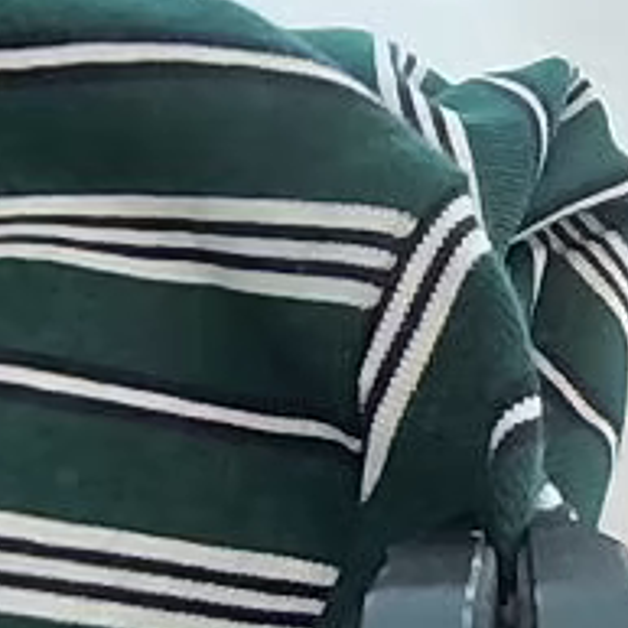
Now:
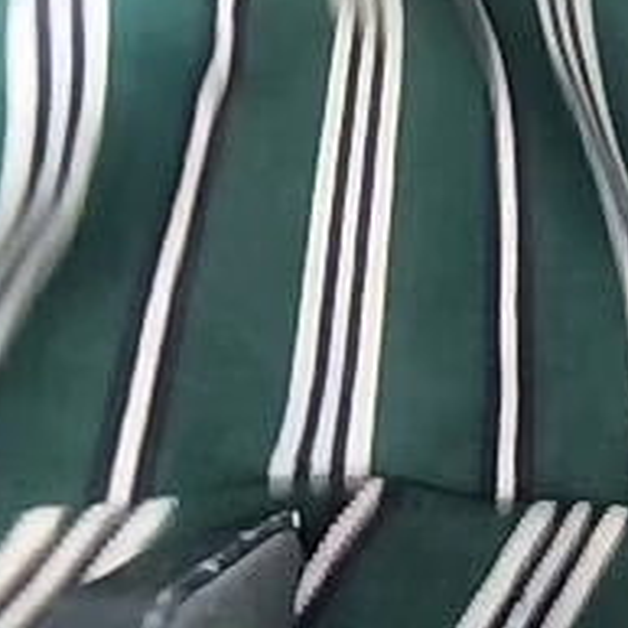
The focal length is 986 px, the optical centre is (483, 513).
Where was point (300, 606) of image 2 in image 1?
moved
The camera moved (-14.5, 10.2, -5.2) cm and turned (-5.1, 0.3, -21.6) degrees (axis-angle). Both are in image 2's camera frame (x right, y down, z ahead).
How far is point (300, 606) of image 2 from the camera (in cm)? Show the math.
Same point in image 1: it moved, so can't triangulate
Estimated depth ≈ 9.2 cm
